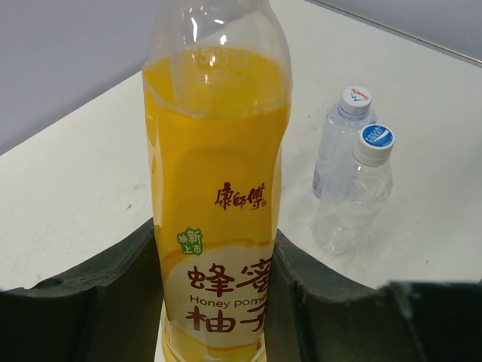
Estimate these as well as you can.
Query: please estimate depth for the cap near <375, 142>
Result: 27.4 cm
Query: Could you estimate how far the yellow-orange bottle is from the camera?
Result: 7.9 cm
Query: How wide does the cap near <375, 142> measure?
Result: 2.9 cm
